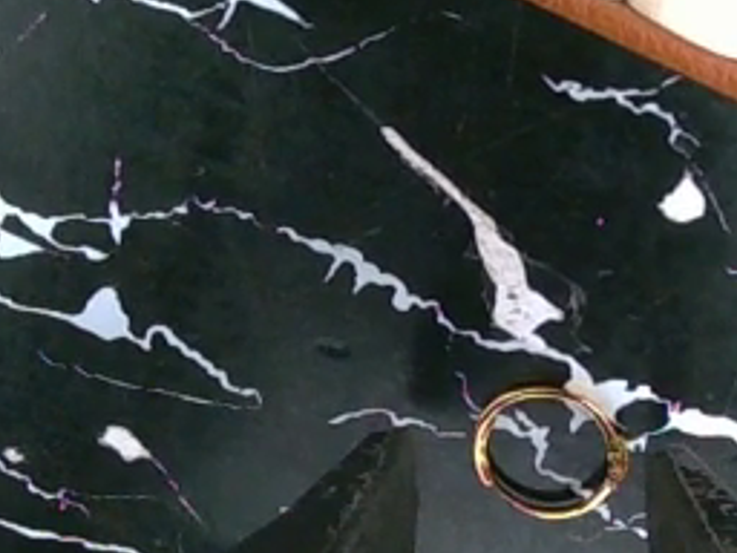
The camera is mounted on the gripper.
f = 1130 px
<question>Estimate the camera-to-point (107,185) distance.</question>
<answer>159 mm</answer>
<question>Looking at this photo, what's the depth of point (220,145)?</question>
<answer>153 mm</answer>
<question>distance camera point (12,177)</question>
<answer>162 mm</answer>
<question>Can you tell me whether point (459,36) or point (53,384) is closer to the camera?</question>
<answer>Point (459,36)</answer>
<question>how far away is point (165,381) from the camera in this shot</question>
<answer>169 mm</answer>
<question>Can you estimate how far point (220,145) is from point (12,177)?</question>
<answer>30 mm</answer>
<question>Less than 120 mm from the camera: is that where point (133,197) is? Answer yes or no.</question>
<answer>No</answer>
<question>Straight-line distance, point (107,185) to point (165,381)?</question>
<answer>30 mm</answer>
